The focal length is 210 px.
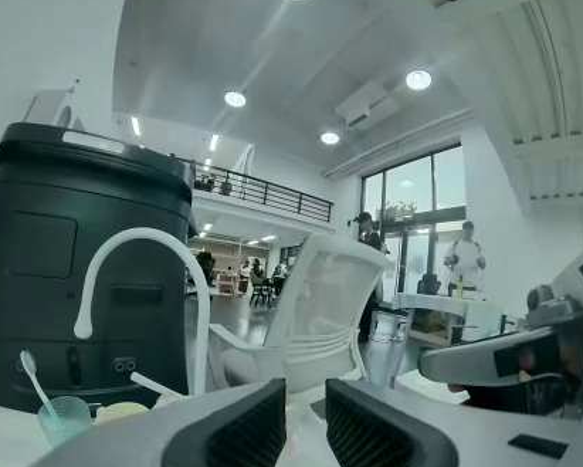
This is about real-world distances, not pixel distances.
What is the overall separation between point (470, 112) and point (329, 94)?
10.218 feet

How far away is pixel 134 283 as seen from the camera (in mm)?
409

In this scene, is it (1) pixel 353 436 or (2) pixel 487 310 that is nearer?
(1) pixel 353 436

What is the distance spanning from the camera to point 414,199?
506.5cm

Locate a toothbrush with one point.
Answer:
[33,376]

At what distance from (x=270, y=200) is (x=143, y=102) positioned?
13.330 feet

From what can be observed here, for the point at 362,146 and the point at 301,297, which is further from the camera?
the point at 362,146

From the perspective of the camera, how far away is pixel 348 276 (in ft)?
2.046

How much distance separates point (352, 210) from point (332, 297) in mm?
6054

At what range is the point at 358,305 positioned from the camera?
0.737 metres

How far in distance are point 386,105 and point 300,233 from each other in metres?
4.101

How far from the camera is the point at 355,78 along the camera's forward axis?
4.161 meters

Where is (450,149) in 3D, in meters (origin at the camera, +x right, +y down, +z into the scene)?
(3.771, -2.191, 4.413)

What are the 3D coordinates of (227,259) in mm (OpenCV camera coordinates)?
(-1743, 663, 5695)

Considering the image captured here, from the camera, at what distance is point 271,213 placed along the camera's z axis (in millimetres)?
6089

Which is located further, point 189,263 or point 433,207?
point 433,207

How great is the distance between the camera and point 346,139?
19.891 feet

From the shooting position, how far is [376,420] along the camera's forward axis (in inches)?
2.03
